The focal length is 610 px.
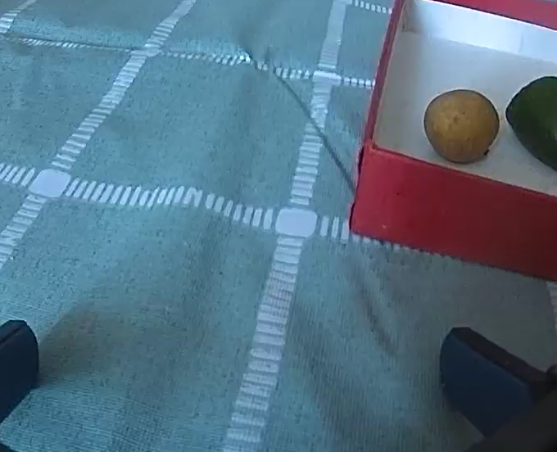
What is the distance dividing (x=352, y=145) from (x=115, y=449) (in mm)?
149

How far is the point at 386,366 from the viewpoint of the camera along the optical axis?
160mm

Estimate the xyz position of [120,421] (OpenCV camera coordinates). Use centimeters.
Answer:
(-3.8, 4.8, 13.9)

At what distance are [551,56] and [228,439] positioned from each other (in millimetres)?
278

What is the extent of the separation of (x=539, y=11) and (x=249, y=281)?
0.783 ft

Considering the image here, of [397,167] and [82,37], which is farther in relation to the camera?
[82,37]

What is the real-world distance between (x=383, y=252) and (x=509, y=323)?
4.6cm

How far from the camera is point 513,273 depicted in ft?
0.619

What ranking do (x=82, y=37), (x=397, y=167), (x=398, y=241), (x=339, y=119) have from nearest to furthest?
(x=397, y=167) → (x=398, y=241) → (x=339, y=119) → (x=82, y=37)

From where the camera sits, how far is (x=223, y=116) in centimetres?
24.4

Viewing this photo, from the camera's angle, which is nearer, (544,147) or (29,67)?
(544,147)

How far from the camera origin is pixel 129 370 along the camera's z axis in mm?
151

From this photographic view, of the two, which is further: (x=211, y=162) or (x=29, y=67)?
(x=29, y=67)

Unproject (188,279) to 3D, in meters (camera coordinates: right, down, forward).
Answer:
(-0.026, 0.016, 0.177)

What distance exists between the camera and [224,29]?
30.9cm

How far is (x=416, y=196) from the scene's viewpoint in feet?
0.584

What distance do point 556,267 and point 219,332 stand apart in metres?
0.107

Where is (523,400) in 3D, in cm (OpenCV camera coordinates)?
(4.5, 3.2, 10.3)

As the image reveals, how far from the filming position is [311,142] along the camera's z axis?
9.28 inches

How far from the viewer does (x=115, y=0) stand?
334mm

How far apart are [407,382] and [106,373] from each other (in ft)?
0.256

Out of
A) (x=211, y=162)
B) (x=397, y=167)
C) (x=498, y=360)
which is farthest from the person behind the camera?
(x=211, y=162)

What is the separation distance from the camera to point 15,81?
257 mm
